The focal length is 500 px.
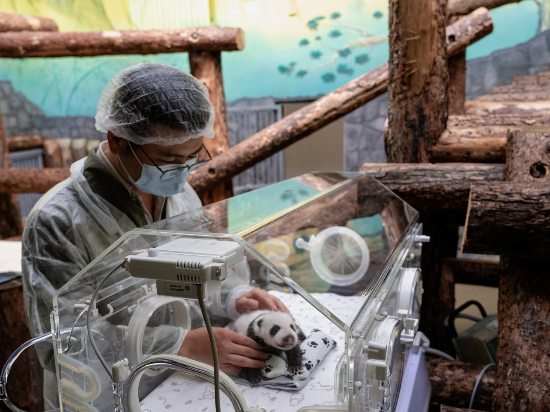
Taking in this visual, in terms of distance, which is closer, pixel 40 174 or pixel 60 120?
pixel 40 174

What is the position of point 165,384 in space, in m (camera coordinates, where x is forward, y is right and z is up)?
(1.15, -0.25, -0.41)

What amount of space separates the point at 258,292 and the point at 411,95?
191 cm

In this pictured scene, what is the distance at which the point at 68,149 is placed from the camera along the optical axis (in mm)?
8446

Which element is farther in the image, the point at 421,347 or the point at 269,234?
the point at 421,347

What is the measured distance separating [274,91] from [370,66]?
1450mm

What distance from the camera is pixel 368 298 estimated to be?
1214mm

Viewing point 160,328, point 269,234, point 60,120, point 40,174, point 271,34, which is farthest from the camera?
point 60,120

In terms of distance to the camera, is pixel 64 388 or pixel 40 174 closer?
pixel 64 388

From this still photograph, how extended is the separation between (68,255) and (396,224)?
1217mm

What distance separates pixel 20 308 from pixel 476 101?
11.9 ft

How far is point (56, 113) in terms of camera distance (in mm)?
8764

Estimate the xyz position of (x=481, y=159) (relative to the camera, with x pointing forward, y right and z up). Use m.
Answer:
(2.69, 1.11, 0.25)

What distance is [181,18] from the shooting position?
305 inches

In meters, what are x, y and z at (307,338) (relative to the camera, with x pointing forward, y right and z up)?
(1.16, 0.08, -0.31)

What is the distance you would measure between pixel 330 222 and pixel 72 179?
894 mm

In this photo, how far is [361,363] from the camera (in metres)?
1.01

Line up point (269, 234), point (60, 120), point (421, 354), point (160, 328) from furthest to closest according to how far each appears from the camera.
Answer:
point (60, 120), point (421, 354), point (269, 234), point (160, 328)

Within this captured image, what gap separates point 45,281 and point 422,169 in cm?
182

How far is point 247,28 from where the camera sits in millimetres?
7506

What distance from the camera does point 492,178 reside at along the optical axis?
244 centimetres

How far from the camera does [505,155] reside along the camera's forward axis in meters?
2.61

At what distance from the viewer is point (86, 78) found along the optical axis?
848cm
